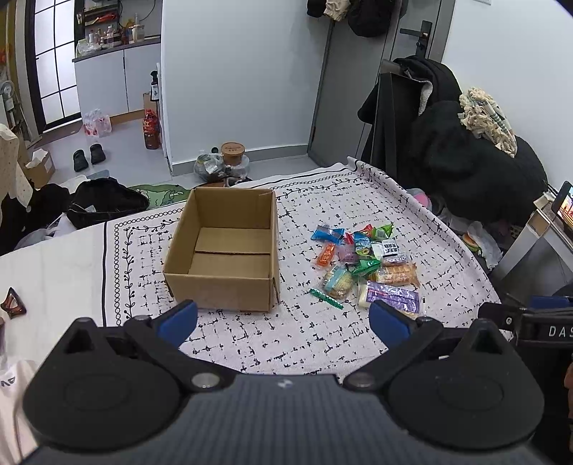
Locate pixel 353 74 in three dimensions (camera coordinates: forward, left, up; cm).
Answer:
(117.9, -36.6, 86.9)

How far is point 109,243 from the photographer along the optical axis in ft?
1.528

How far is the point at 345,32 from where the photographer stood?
1.097 m

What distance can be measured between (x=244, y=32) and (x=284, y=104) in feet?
1.697

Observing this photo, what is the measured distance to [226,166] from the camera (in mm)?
1395

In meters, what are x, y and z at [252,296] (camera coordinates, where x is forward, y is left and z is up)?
(0.357, 0.043, -0.078)

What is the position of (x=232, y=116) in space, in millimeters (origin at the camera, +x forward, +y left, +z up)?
(1377, 292, 690)

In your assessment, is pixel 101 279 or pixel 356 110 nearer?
pixel 101 279

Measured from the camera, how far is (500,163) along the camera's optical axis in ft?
1.523

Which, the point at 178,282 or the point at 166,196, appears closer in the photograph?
the point at 178,282

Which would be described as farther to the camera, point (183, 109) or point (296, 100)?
point (296, 100)

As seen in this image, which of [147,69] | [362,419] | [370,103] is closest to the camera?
[362,419]

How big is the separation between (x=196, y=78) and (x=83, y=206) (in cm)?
83.2

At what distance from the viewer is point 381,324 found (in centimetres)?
11.8

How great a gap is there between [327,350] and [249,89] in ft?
4.536

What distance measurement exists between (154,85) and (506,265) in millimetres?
1808

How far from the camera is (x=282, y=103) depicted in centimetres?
143.9

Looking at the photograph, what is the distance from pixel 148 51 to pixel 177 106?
1188 millimetres

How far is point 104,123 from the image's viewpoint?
5.635ft

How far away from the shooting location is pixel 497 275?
533 mm

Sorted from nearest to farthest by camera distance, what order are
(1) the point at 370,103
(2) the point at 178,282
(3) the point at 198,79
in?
(2) the point at 178,282, (1) the point at 370,103, (3) the point at 198,79

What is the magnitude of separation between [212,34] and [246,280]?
1.284 metres

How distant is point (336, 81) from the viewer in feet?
4.303
